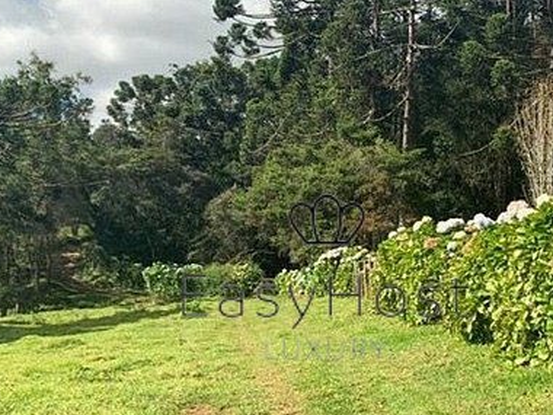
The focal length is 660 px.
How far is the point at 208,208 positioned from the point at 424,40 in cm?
1201

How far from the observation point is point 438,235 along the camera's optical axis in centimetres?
877

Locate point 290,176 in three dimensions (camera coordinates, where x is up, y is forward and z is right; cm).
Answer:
(107, 2454, 54)

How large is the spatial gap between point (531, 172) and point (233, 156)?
20829 mm

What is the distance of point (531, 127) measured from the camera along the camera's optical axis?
19.9m

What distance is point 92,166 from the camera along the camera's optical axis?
111 feet

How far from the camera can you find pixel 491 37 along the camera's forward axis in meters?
26.9

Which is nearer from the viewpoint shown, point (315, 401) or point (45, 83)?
point (315, 401)

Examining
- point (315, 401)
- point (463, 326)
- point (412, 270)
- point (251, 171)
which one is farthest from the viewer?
point (251, 171)

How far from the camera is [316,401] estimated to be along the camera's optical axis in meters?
5.29

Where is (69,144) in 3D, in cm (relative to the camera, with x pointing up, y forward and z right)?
(291, 3343, -993)

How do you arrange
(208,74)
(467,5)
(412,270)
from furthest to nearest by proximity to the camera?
(208,74)
(467,5)
(412,270)

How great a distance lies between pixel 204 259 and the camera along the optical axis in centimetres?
3063

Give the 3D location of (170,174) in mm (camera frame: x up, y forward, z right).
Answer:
(1663, 35760, -5466)

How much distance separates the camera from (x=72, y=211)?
1254 inches

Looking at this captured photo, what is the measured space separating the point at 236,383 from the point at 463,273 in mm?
2706

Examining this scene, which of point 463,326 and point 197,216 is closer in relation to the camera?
point 463,326

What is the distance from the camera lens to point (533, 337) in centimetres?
548

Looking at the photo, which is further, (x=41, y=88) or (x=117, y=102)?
(x=117, y=102)

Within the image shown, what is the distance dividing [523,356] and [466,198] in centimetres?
2178

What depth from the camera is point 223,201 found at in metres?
30.7

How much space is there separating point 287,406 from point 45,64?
32.7 metres

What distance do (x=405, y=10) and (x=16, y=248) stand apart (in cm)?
1953
